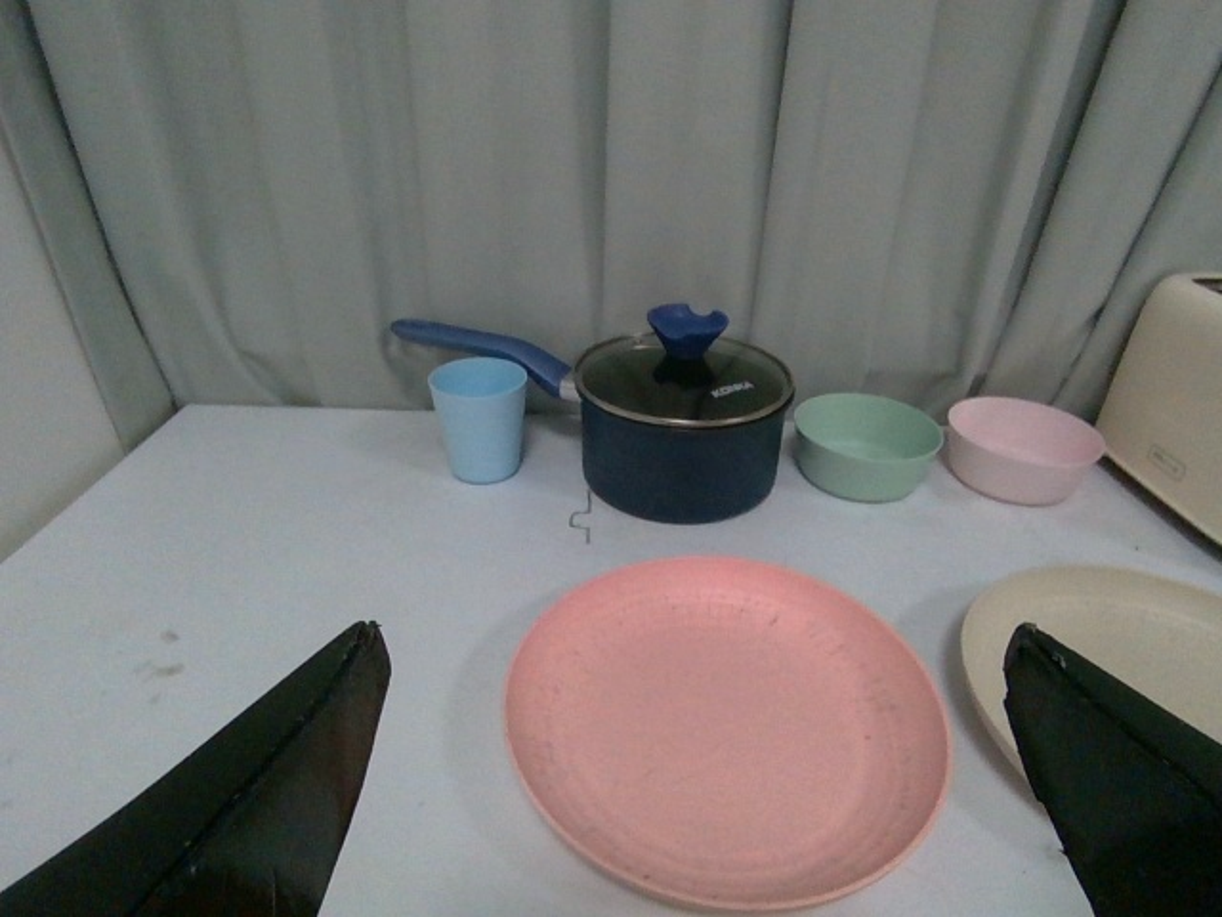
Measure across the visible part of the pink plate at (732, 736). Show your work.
True size: about 22.1 cm
Opposite edges: (508, 734), (948, 734)
Size in the image = 948 - 508 = 440 px
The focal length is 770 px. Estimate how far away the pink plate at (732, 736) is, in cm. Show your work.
Distance = focal length * true size / size in the image = 770 * 22.1 / 440 = 38.7 cm
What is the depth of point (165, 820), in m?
0.07
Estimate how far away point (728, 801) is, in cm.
37.7
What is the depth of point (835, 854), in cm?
35.0
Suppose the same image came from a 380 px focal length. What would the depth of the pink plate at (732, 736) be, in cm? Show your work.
Distance = focal length * true size / size in the image = 380 * 22.1 / 440 = 19.1 cm
